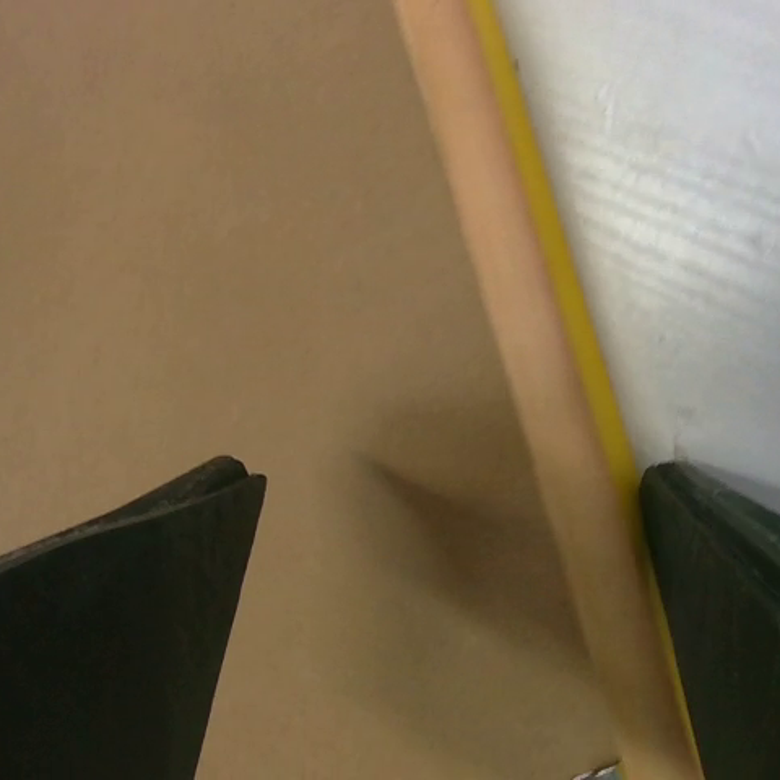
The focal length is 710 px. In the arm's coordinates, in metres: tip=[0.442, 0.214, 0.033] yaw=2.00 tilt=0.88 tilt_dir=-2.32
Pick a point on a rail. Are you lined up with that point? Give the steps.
Rail: pixel (511, 277)
Spot straight below the gripper: (475, 464)
Gap right in the picture ≈ 0.011 m
Gap up in the picture ≈ 0.042 m
Picture right, in the arm's axes = (cos(yaw), sin(yaw)) = (cos(2.00), sin(2.00)) = (-0.416, 0.909)
Picture up, in the arm's axes = (-sin(yaw), cos(yaw)) = (-0.909, -0.416)
Move = gap right * picture right + gap up * picture up = 0.011 * (-0.416, 0.909) + 0.042 * (-0.909, -0.416) = (-0.043, -0.007) m
Target = tip + move = (0.442, 0.214) + (-0.043, -0.007) = (0.399, 0.207) m
Length of the move = sqrt((-0.043)^2 + (-0.007)^2) = 0.044 m
Lined up (within 0.02 m)? 0.044 >= 0.02, so no
